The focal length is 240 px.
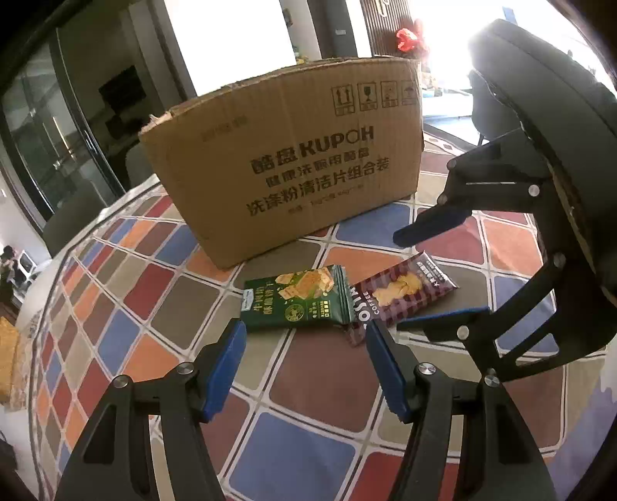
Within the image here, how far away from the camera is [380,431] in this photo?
0.371 feet

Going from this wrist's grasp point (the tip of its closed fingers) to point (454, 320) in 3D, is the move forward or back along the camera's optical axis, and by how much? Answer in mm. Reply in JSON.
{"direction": "back", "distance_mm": 27}

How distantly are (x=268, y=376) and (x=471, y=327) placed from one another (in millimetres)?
133

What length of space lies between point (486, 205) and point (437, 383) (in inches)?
3.98

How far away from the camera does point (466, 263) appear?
17.3 centimetres

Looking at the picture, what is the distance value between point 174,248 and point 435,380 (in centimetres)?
30.9

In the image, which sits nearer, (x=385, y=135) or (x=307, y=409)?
(x=307, y=409)

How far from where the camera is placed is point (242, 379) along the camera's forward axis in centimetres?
15.4

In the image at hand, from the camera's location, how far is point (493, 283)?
15.4cm

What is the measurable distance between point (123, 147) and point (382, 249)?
3.649 meters

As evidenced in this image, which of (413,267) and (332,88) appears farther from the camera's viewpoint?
(413,267)

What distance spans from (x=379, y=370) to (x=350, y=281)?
104 mm

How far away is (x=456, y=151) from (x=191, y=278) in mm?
421

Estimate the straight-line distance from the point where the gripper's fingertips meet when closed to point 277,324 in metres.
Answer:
0.041

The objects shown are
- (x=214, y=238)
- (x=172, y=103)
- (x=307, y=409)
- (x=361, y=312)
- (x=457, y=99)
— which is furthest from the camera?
(x=457, y=99)

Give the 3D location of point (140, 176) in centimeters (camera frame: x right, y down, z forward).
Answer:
(-49.3, -25.5, 54.9)

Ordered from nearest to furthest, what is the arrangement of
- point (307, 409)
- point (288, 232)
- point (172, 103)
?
point (307, 409), point (288, 232), point (172, 103)

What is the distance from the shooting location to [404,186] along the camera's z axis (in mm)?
225

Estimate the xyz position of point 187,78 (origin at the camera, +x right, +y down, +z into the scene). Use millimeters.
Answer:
(-631, -987, 865)

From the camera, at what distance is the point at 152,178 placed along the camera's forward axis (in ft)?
1.748

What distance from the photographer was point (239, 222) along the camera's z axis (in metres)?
0.192

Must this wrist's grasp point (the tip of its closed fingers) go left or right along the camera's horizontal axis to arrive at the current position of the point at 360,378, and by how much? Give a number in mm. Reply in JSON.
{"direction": "right", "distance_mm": 36}

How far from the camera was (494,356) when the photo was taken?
7.9cm

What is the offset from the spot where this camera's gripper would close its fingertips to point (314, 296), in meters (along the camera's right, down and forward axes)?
(0.007, -0.010, 0.041)

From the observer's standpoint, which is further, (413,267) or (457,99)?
(457,99)

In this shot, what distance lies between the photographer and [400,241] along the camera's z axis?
155 mm

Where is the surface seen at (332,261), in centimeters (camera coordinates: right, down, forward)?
(2.4, 0.0, 20.7)
